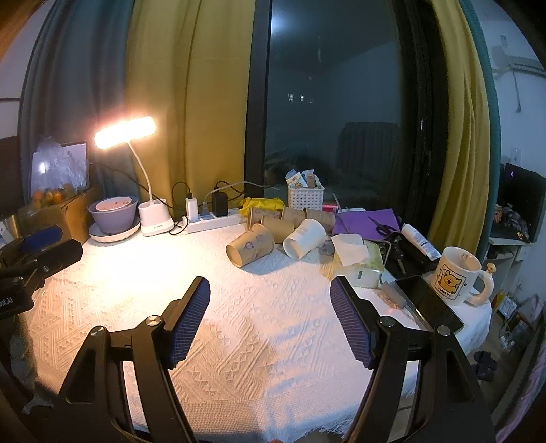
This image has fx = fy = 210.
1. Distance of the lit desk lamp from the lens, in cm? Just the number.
35.8
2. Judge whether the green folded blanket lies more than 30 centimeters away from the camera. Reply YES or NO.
Not in frame.
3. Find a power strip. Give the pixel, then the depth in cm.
(214, 219), 58.5 centimeters
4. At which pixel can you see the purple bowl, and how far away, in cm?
(113, 214), 44.0 centimeters
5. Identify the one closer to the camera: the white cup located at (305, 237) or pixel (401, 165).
white cup located at (305, 237)
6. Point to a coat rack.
No coat rack in view.
